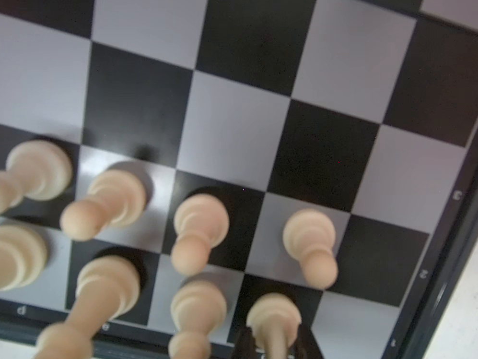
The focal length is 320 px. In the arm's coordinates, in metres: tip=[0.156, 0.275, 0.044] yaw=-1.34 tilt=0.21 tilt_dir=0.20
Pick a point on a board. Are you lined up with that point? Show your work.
Board: at (226, 22)
Spot straight below the gripper: (268, 344)
Gap right in the picture ≈ -0.010 m
Gap up in the picture ≈ 0.084 m
Picture right, in the arm's axes = (cos(yaw), sin(yaw)) = (cos(-1.34), sin(-1.34)) = (0.229, -0.973)
Picture up, in the arm's axes = (-sin(yaw), cos(yaw)) = (0.973, 0.229)
Move = gap right · picture right + gap up · picture up = -0.010 · (0.229, -0.973) + 0.084 · (0.973, 0.229) = (0.079, 0.029) m
Goal = tip + move = (0.156, 0.275) + (0.079, 0.029) = (0.235, 0.304) m
Distance to move = √(0.079² + 0.029²) = 0.084 m
Lined up (within 0.02 m)? 0.084 ≥ 0.02, so no
